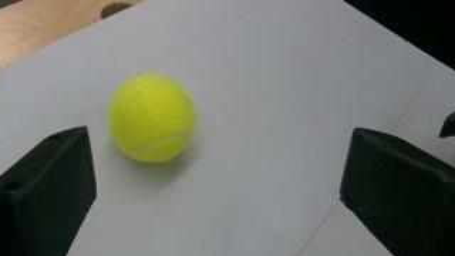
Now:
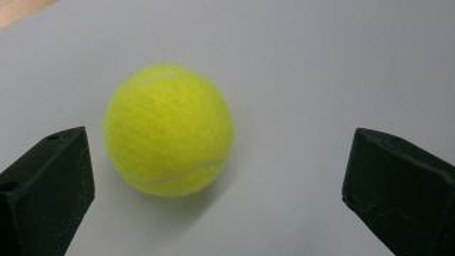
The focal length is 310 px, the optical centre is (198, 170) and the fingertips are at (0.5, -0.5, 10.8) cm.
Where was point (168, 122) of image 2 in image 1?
[150, 105]
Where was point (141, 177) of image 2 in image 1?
[132, 143]
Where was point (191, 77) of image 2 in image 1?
[165, 79]
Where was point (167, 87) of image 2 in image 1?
[149, 84]
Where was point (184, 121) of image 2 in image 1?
[160, 105]
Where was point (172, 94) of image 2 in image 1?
[153, 88]
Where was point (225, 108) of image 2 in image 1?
[188, 100]
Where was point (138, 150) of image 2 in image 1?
[131, 123]
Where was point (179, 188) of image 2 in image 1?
[158, 153]
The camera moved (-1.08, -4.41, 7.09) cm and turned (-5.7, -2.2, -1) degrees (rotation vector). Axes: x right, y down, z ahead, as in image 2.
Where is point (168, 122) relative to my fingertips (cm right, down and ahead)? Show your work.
In image 1: (150, 105)
Lens distortion: small
With the camera's turn undone = (150, 105) rotated by (5.7, 2.2, 1) degrees = (162, 72)
Shift in y = 72 - 122 = -50 px
Pixels from centre = 72 - 170 = -98 px
Depth = (focal length * move down - pixels from centre * move ahead) / shift = (310 * (-4.41) - (-98) * 7.09) / (-50) = (-1367.1 - (-694.82)) / (-50) = -672.28 / (-50) = 13.4 cm
Right of the camera = (x - centre x) * depth / focal length = (168 - 198) * 13.4 / 310 = -1.3 cm
Down from the camera = (y - centre y) * depth / focal length = (122 - 170) * 13.4 / 310 = -2.1 cm
From the fingertips = (right, down, depth) - fingertips = (-1.3, -2.1, 13.4) - (0.5, -0.5, 10.8) = (-1.8, -1.6, 2.6) cm
Is that point where the fingertips would close? no
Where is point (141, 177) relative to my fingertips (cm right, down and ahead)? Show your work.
In image 1: (132, 143)
Lens distortion: small
With the camera's turn undone = (132, 143) rotated by (5.7, 2.2, 1) degrees = (144, 111)
Shift in y = 111 - 177 = -66 px
Pixels from centre = 111 - 170 = -59 px
Depth = (focal length * move down - pixels from centre * move ahead) / shift = (310 * (-4.41) - (-59) * 7.09) / (-66) = (-1367.1 - (-418.31)) / (-66) = -948.79 / (-66) = 14.4 cm
Right of the camera = (x - centre x) * depth / focal length = (141 - 198) * 14.4 / 310 = -2.6 cm
Down from the camera = (y - centre y) * depth / focal length = (177 - 170) * 14.4 / 310 = 0.3 cm
From the fingertips = (right, down, depth) - fingertips = (-2.6, 0.3, 14.4) - (0.5, -0.5, 10.8) = (-3.1, 0.8, 3.6) cm
Is that point where the fingertips would close? no
